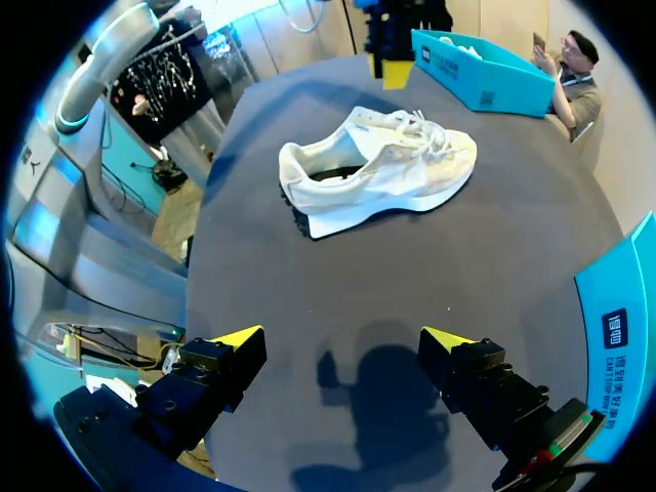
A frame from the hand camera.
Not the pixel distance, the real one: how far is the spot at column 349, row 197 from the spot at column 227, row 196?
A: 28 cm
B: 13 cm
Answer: A
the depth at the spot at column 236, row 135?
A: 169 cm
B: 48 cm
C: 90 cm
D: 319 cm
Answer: B
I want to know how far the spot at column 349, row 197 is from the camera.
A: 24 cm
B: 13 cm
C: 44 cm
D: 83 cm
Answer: A
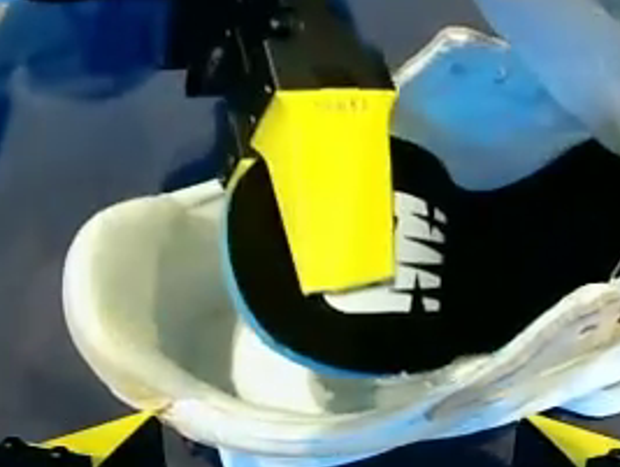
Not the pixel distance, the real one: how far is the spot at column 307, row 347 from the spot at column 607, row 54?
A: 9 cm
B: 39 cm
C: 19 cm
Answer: A
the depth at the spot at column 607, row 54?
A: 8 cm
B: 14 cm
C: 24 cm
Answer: A
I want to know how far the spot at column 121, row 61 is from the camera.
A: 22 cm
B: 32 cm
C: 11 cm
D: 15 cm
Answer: B
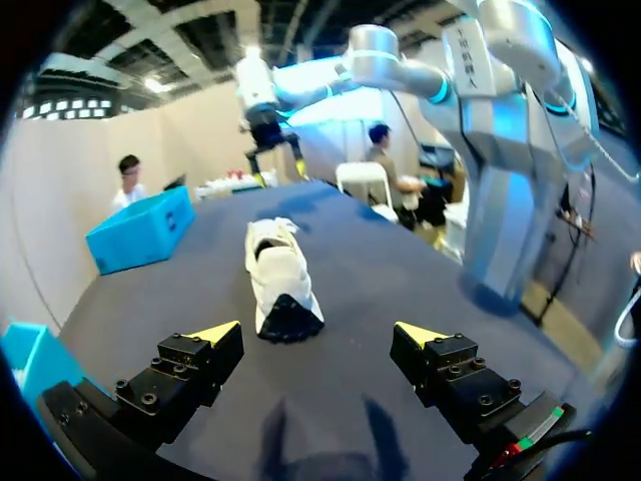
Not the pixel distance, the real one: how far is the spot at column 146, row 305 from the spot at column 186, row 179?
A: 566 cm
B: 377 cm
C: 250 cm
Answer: C
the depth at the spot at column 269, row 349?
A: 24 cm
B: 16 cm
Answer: A
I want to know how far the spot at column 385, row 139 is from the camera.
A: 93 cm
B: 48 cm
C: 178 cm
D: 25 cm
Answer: C
